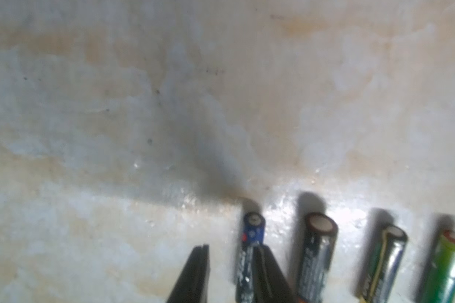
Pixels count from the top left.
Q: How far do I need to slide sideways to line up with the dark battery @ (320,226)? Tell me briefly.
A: About 3.4 cm to the right.
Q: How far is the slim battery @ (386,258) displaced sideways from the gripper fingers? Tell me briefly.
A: My estimate is 6.3 cm to the right.
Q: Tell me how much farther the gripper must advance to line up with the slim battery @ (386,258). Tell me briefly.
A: The slim battery @ (386,258): 0.5 cm.
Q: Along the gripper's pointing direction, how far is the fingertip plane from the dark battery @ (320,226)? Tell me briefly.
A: 0.9 cm in the pointing direction.
